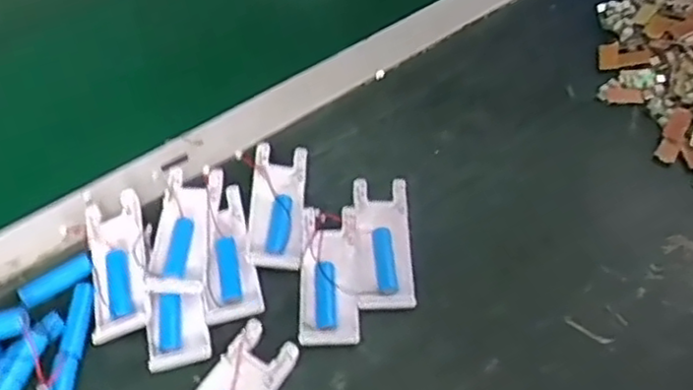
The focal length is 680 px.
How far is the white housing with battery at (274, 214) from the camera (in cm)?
50.4
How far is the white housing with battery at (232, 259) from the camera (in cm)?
48.6
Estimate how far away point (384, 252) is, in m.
0.481
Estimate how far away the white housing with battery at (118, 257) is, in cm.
47.7
